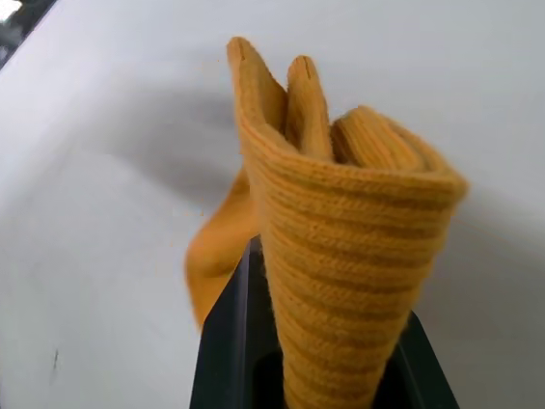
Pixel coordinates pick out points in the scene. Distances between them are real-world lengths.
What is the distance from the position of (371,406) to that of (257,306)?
0.080 ft

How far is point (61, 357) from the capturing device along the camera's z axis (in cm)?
20.4

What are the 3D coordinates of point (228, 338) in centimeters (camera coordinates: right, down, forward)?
(-0.7, 2.2, 6.1)

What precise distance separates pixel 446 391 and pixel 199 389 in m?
0.038

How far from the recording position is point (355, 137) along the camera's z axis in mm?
62

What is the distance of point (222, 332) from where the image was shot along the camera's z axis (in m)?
0.062

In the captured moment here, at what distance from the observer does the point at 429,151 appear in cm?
6.1

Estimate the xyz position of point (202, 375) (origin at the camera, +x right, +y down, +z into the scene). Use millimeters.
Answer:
(-11, 27, 59)

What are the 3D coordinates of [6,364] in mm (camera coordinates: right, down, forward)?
(-166, 100, 232)

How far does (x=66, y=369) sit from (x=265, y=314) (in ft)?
0.612

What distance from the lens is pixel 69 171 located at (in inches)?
11.93

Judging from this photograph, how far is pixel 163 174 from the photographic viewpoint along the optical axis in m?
0.227

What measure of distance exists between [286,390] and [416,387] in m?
0.020

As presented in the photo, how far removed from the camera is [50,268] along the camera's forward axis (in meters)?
0.251

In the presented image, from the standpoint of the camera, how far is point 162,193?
21.9 centimetres

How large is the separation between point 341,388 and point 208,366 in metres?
0.021

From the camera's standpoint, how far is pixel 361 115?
6.7 cm
